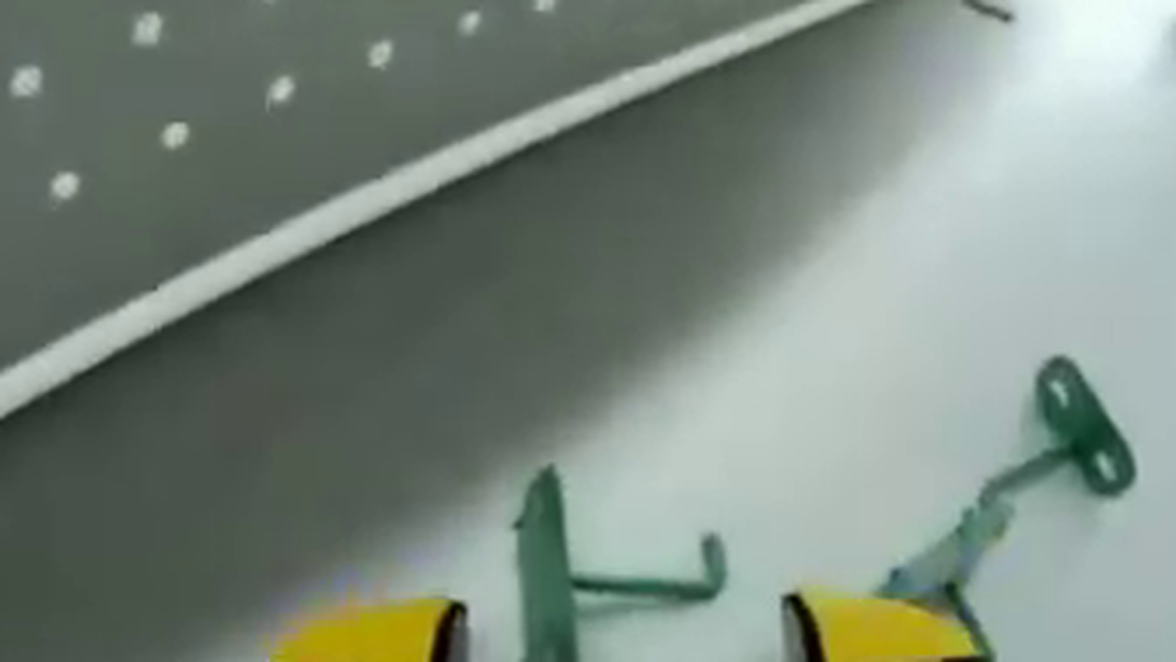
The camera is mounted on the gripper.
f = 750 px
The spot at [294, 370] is 0.0 inches above the tabletop.
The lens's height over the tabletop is 5.8 inches.
